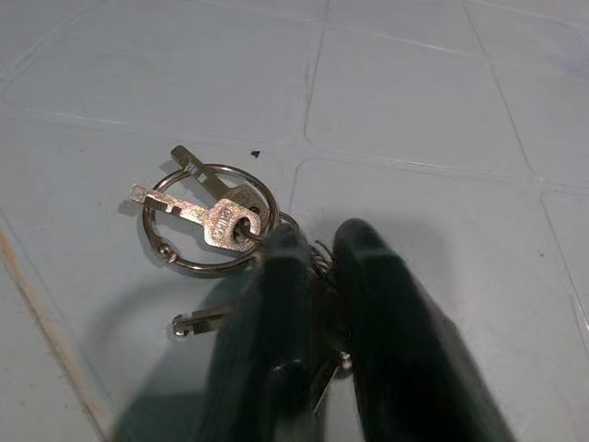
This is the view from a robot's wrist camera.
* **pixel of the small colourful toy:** No small colourful toy in view
* **estimated 3D distance, the point at (403, 72) to the point at (562, 191):** 102 mm
